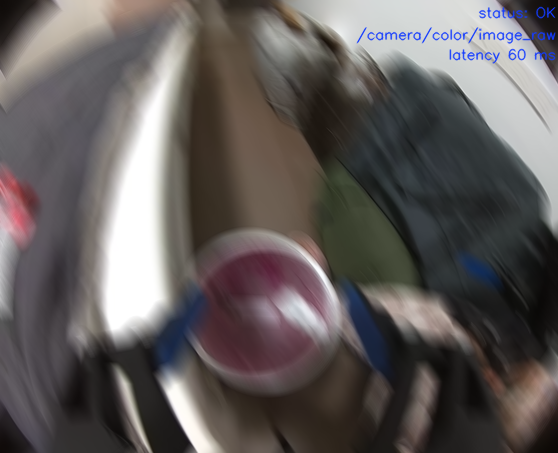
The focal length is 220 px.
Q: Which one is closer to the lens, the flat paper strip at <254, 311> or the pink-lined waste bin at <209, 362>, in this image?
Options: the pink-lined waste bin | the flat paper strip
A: the pink-lined waste bin
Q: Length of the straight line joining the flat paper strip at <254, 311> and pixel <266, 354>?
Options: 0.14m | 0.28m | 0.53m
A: 0.14m
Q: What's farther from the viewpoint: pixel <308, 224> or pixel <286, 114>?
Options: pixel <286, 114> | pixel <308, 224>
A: pixel <286, 114>
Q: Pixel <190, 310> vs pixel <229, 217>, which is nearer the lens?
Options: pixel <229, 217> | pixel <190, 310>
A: pixel <190, 310>
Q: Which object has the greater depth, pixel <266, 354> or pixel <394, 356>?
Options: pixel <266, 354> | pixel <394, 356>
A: pixel <266, 354>
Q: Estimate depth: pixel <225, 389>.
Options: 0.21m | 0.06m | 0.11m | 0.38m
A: 0.38m
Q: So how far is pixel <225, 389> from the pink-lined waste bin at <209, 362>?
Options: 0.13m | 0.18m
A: 0.18m
